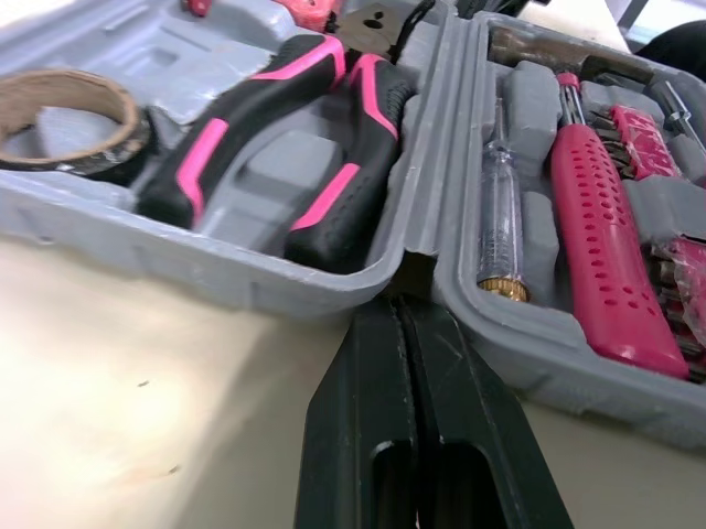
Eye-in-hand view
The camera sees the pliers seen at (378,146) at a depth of 11.6 cm.
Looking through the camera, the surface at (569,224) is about 12.0 cm away.
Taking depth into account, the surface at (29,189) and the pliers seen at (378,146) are 7.9 cm apart.
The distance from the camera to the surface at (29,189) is 8.2 cm.
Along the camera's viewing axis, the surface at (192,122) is 11.5 cm out.
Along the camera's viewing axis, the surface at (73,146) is 10.1 cm out.
